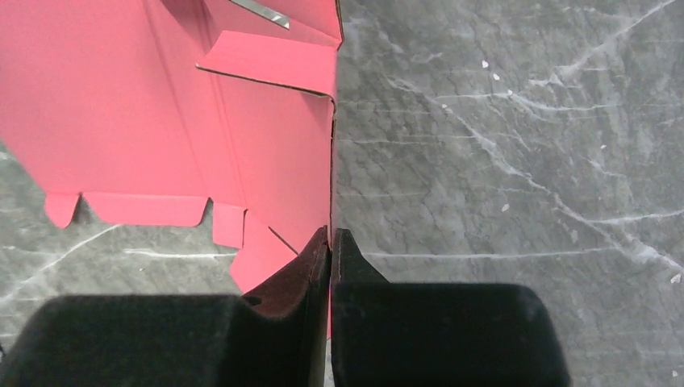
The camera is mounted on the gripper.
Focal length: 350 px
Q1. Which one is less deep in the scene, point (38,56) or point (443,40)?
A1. point (38,56)

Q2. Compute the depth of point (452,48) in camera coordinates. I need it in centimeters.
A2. 21.5 centimeters

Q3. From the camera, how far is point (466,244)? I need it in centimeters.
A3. 23.6 centimeters

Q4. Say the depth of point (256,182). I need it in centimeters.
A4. 19.0 centimeters

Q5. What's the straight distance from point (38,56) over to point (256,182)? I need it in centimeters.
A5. 10.7 centimeters

